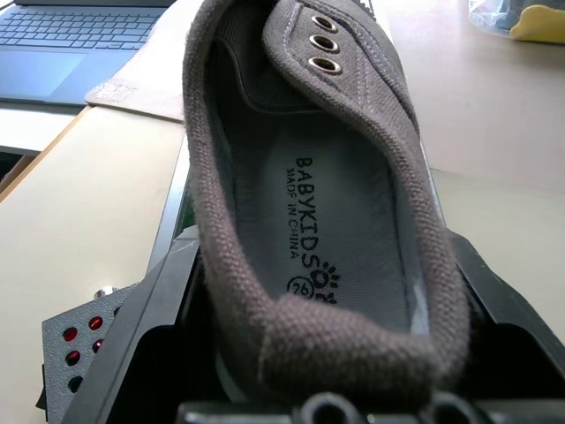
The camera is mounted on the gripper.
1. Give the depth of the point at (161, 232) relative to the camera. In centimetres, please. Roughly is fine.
Estimated at 11cm.
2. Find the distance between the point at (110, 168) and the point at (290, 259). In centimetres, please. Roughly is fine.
About 19cm apart.
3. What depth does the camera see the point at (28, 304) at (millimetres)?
About 180mm from the camera.
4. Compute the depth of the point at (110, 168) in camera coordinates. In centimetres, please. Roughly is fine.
It's 24cm away.
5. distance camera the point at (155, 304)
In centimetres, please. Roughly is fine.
Maybe 6cm.
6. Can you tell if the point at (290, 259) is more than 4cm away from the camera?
Yes.
